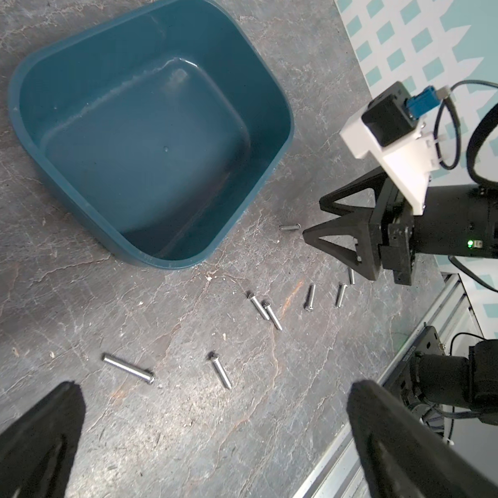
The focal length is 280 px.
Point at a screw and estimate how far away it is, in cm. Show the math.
Pixel: (212, 355)
Edges: (210, 352), (231, 388)
Size in the image = √((231 − 210)² + (388 − 352)²) = 42 px
Physical size ≈ 3.6 cm
Depth = focal length × physical size / size in the image = 280 × 3.6 / 42 = 24.0 cm
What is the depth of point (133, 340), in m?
0.222
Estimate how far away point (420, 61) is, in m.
0.566
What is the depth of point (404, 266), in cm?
24.5
